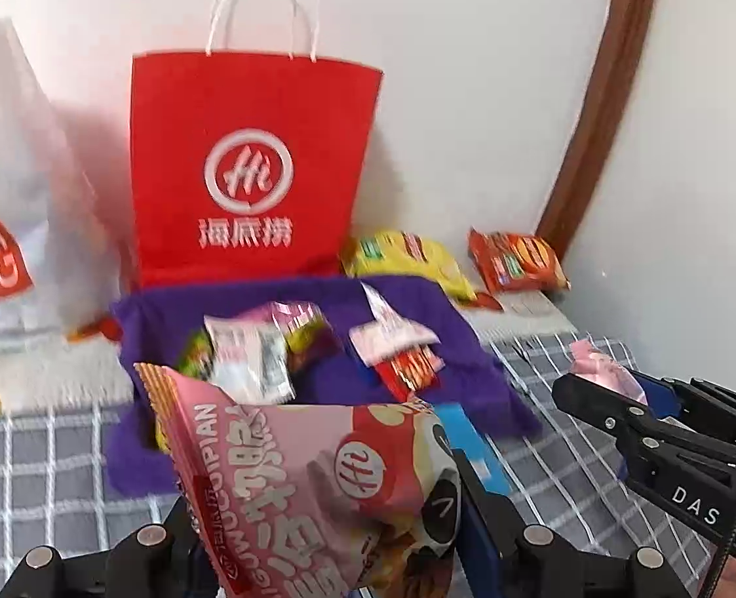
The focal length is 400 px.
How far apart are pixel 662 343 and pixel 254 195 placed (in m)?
0.649

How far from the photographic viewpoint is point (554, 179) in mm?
695

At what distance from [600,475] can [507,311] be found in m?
0.284

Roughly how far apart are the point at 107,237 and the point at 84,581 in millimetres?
383

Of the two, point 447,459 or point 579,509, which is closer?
point 447,459

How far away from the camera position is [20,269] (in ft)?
0.854

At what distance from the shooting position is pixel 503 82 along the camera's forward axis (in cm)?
52.9

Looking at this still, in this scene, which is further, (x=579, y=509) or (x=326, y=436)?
(x=579, y=509)

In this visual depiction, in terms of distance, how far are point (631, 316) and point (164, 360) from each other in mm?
709

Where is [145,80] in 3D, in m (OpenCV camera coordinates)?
(-0.180, -0.192, 0.268)

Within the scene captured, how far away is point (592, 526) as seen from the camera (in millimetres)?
285

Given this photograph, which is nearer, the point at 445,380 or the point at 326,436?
the point at 326,436

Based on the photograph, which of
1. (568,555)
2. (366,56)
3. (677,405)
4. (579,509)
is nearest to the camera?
(568,555)

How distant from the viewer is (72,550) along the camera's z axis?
175mm

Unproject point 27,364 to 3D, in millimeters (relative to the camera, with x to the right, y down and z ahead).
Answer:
(-337, 52, 291)

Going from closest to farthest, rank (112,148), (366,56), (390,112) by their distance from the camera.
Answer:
1. (112,148)
2. (366,56)
3. (390,112)

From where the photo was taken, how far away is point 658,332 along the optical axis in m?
0.553

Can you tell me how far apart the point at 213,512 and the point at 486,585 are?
0.187 feet

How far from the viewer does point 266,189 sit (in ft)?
1.246

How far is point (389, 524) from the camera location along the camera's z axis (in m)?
0.074

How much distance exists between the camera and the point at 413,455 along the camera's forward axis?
0.080m

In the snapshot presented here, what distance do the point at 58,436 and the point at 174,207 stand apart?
9.19 inches

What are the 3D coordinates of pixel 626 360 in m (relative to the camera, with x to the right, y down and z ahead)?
(0.424, 0.085, 0.556)
